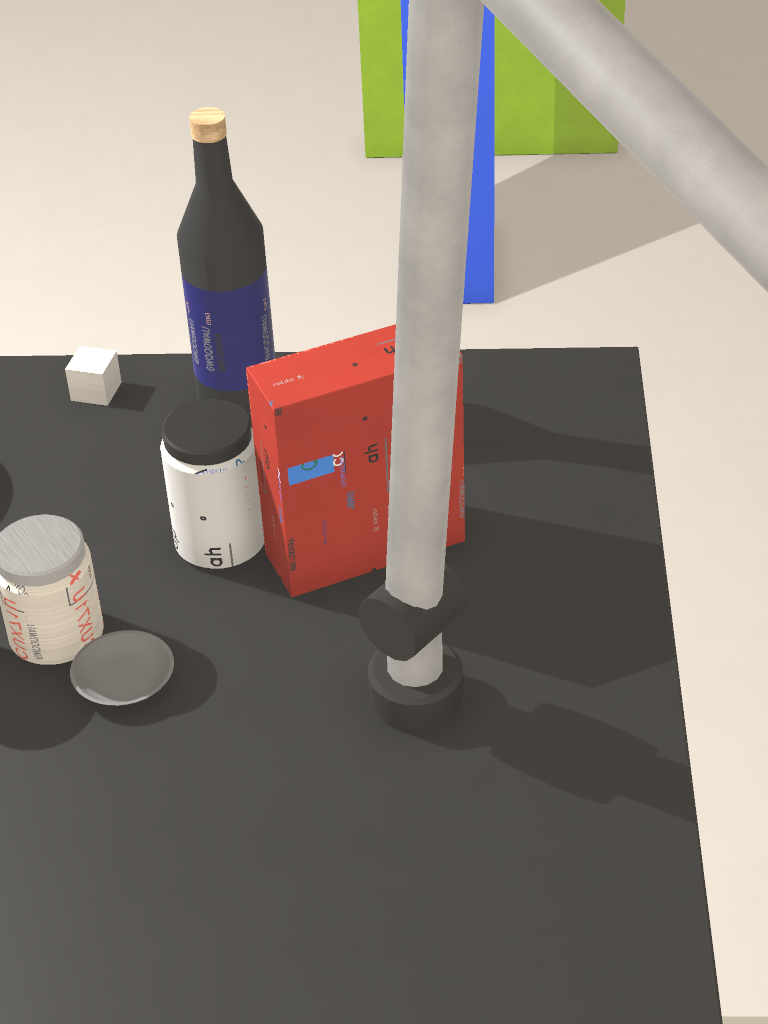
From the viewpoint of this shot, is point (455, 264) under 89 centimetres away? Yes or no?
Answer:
no
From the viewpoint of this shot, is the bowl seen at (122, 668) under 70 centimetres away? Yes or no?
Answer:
no
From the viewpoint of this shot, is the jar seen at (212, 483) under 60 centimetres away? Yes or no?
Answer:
no
